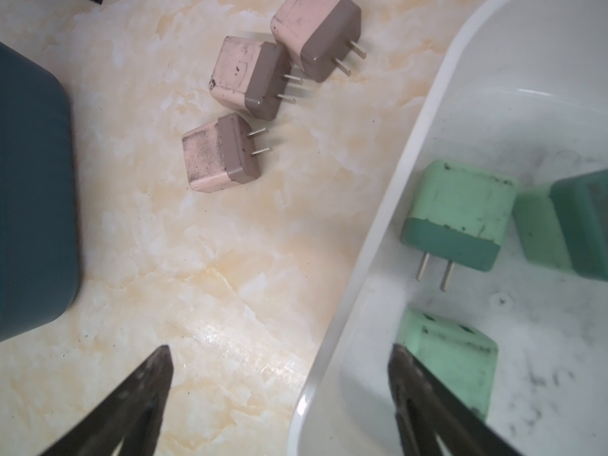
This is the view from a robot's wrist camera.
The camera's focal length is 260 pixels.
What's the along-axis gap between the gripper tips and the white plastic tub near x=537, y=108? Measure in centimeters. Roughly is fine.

10

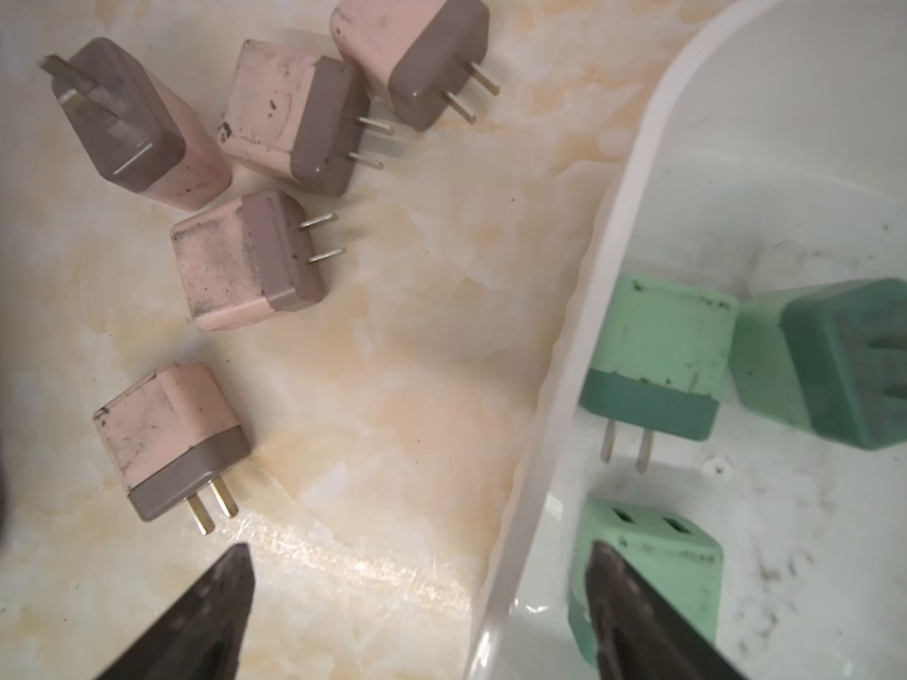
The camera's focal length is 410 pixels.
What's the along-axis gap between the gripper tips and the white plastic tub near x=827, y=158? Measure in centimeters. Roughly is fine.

11

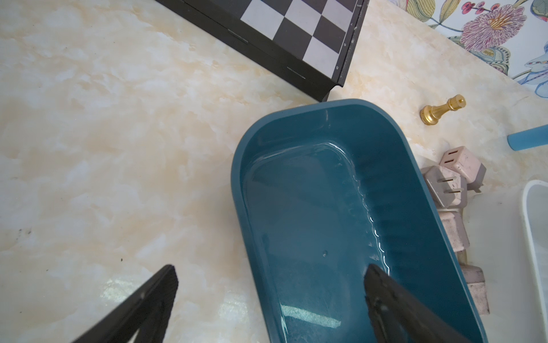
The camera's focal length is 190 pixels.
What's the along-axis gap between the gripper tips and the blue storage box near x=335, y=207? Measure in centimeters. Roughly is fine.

11

